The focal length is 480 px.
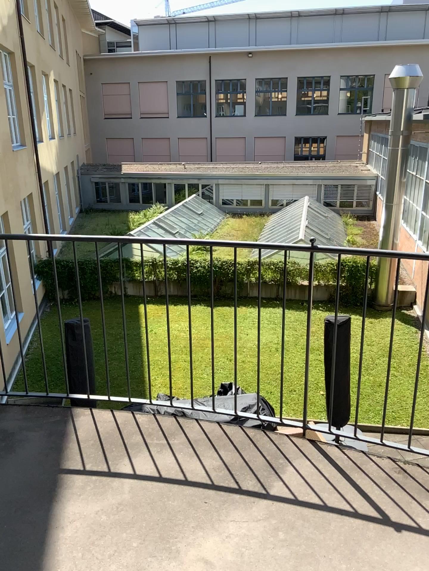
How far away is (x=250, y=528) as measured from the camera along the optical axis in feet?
6.31

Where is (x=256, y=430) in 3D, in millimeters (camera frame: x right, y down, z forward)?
(228, 796, 2502)

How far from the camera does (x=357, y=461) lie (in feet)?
7.43

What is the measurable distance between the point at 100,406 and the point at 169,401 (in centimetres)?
40

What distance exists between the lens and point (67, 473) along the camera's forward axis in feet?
7.33

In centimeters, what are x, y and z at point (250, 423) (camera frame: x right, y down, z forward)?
(20, 77, 254)

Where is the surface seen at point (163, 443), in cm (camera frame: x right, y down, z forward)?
(-26, 84, 243)

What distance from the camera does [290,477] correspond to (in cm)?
218

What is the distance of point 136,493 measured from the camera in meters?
2.12

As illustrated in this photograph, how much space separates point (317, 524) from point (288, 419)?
0.67 m

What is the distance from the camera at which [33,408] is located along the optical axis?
2752 mm

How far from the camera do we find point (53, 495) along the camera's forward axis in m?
2.11

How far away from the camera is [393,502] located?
6.63 ft

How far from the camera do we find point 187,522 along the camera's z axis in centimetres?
196
